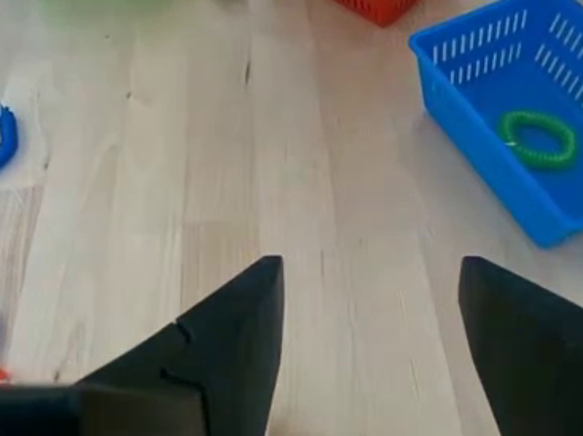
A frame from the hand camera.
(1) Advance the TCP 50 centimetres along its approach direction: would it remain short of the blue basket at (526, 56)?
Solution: no
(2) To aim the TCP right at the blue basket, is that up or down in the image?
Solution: up
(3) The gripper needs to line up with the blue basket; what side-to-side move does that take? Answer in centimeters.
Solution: right by 12.8 centimetres
